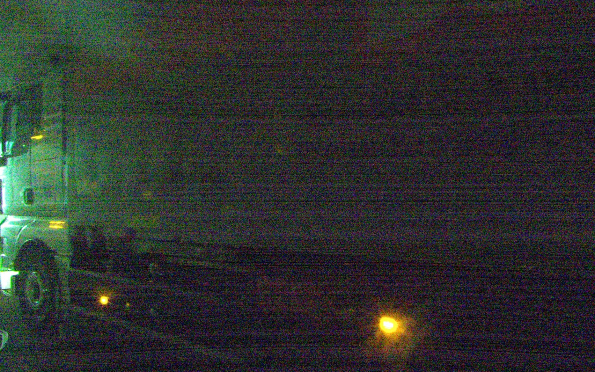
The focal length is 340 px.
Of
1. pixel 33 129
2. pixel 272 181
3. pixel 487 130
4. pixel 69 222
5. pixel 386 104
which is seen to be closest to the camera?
pixel 487 130

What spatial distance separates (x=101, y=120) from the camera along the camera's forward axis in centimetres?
319

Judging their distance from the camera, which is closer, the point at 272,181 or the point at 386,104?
the point at 386,104

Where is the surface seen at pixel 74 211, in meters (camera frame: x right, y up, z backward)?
(-2.18, -0.24, -3.45)

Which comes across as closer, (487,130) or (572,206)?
(572,206)

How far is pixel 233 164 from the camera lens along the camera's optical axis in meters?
2.28

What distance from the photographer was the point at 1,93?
4.71 metres

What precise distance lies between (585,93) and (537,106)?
199mm

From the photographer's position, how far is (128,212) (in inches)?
116

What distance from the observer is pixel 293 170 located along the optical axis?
6.65ft

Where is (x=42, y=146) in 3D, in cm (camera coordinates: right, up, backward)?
(-286, 43, -399)

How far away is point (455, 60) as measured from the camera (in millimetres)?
1421

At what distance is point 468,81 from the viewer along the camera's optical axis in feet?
4.80

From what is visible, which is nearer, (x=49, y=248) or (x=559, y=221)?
(x=559, y=221)

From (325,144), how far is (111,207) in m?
2.19

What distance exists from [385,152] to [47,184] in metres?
3.92

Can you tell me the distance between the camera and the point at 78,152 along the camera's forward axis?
3.41 meters

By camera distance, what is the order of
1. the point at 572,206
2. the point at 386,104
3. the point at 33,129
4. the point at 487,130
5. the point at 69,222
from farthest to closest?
the point at 33,129 → the point at 69,222 → the point at 386,104 → the point at 487,130 → the point at 572,206

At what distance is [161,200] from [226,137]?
799 millimetres

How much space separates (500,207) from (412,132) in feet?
1.60

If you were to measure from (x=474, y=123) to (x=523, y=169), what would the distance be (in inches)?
10.5

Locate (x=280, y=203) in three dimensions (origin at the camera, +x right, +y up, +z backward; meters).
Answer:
(-0.10, -0.10, -2.07)

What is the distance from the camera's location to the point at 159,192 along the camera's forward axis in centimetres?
269
